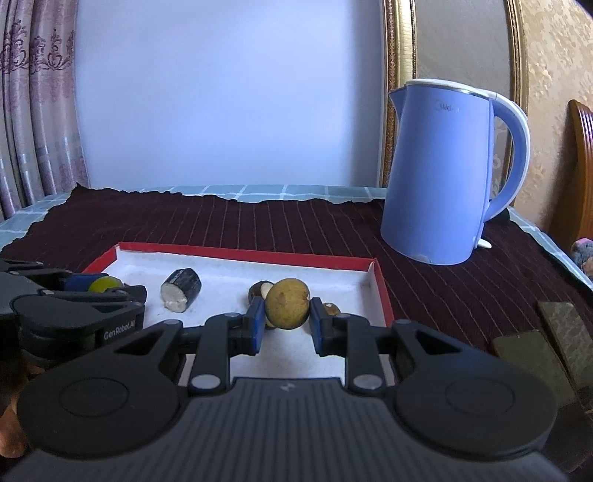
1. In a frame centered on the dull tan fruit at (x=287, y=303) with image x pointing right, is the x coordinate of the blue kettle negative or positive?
positive
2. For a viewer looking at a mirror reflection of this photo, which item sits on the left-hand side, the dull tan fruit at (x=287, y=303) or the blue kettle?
the blue kettle
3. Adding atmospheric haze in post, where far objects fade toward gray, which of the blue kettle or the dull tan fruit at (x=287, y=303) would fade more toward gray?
the blue kettle
